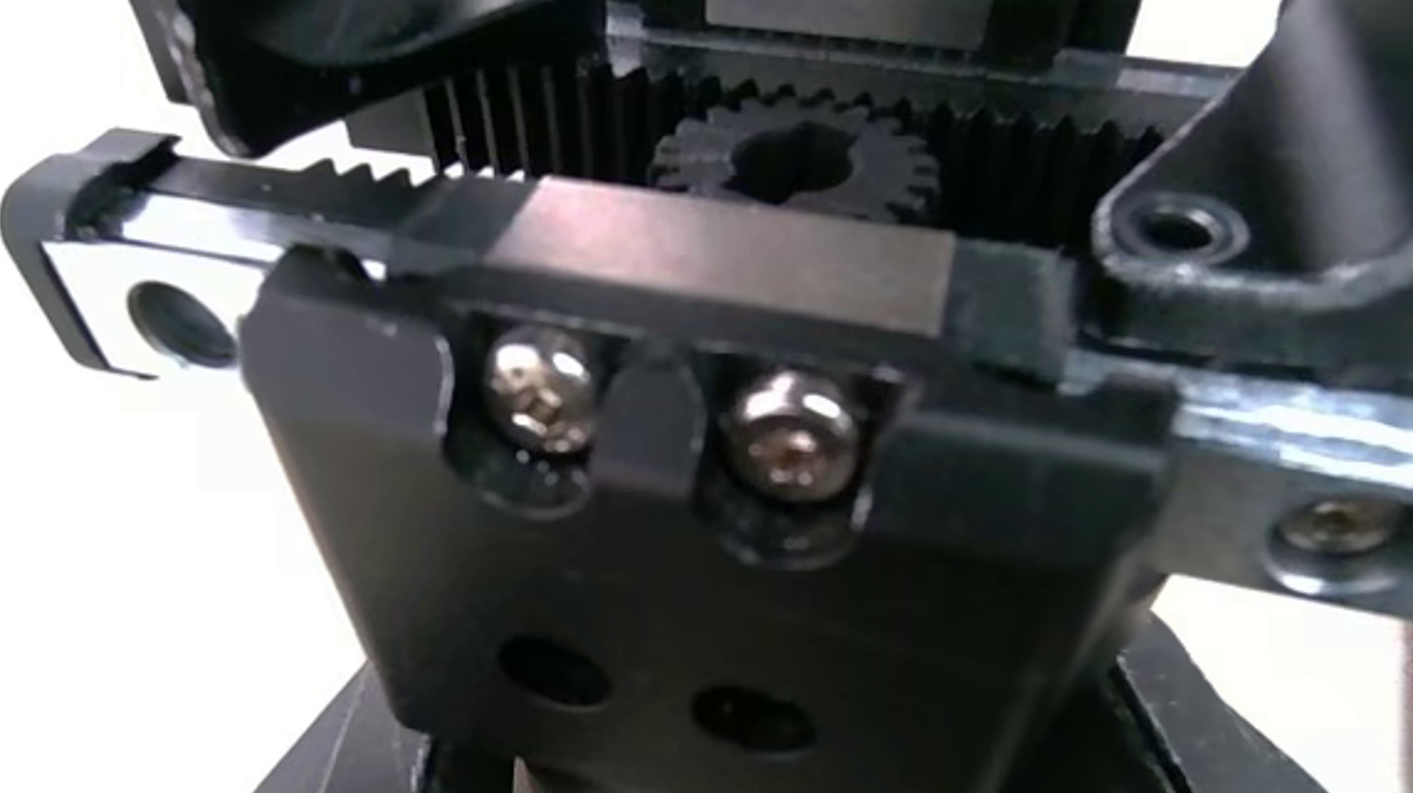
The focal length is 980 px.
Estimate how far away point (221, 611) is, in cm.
10.9
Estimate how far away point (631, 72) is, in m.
0.06
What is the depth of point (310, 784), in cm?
6.5
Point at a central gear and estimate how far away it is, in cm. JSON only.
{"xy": [823, 154], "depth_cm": 5.9}
